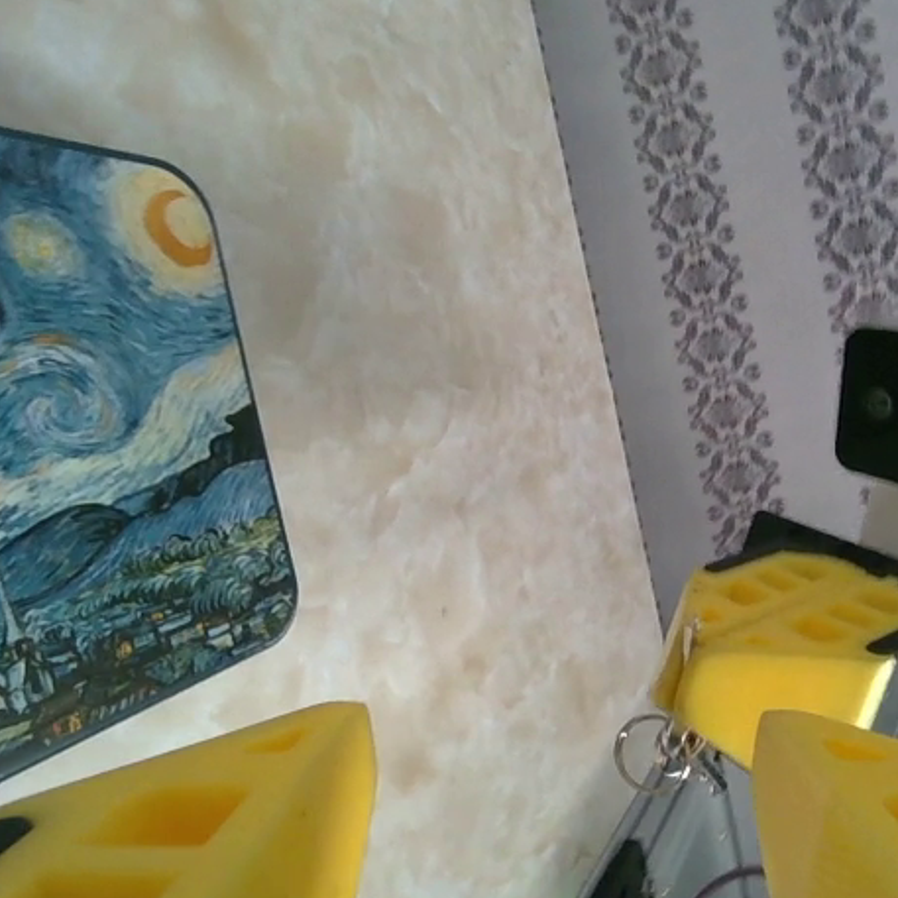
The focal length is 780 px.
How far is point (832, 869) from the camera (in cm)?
7.0
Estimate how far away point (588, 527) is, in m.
0.560
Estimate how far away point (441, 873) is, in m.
0.362
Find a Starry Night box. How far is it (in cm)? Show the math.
Position in the image: (120, 564)
Endpoints: (119, 154), (119, 720)
Size in the image = 720 − 154 = 566 px
Real size ≈ 13.1 cm
Depth = focal length × real size ÷ size in the image = 780 × 13.1 ÷ 566 = 18.1 cm
